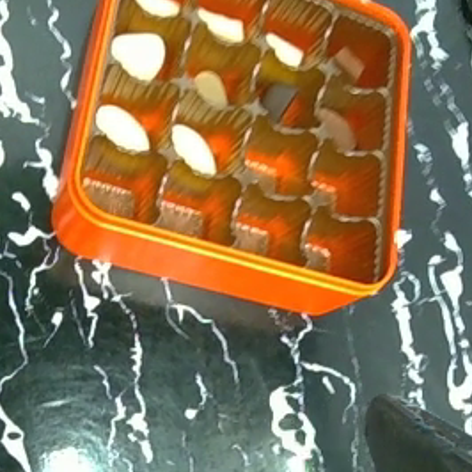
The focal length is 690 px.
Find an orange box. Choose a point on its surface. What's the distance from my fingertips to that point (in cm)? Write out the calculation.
Where the fingertips would meet: pixel (171, 415), depth ~ 14.9 cm
Orange box: pixel (219, 4), depth ~ 41.2 cm
Ahead = object depth - fingertip depth = 41.2 - 14.9 = 26.3 cm
Right of the fingertips ~ 2.5 cm
Down from the fingertips ~ -21.2 cm
Distance = sqrt(ahead**2 + right**2 + down**2) = sqrt(26.3**2 + 2.5**2 + (-21.2)**2) = 33.9 cm
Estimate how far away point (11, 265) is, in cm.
36.9
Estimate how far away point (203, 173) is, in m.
0.381
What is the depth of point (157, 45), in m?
0.393
